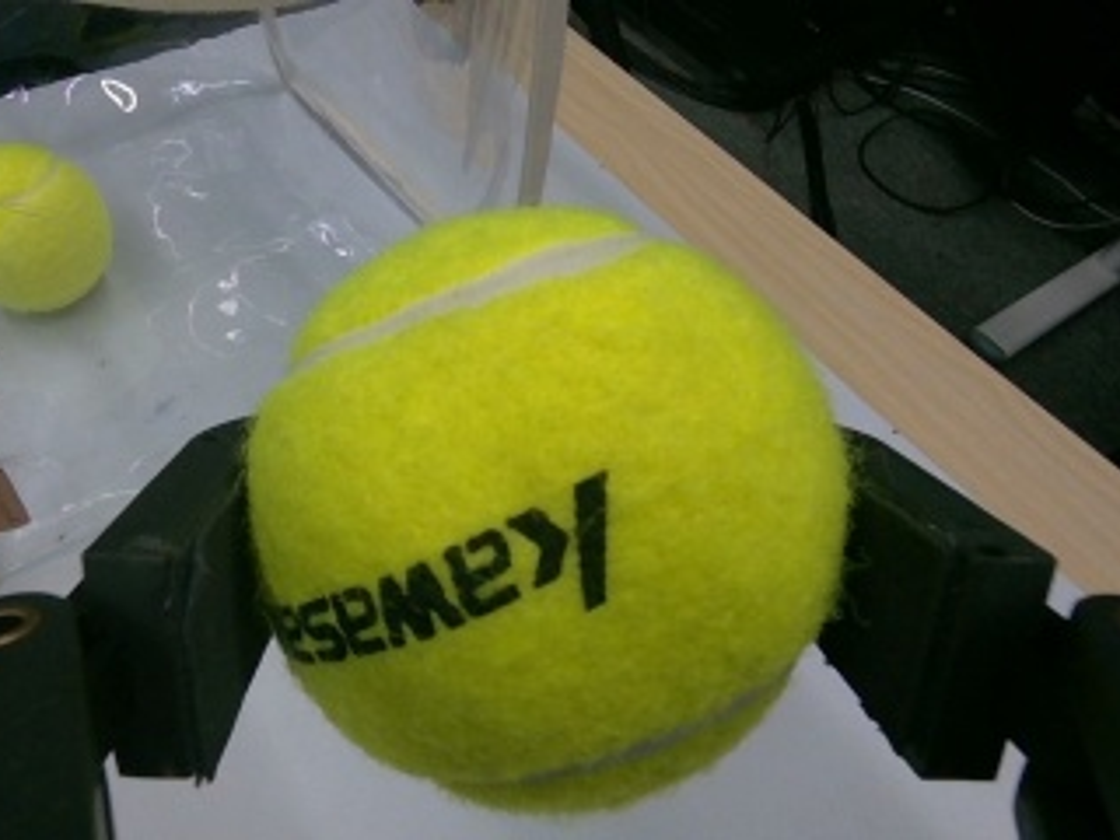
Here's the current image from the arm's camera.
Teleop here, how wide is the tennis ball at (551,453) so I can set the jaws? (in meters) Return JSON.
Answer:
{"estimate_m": 0.056}
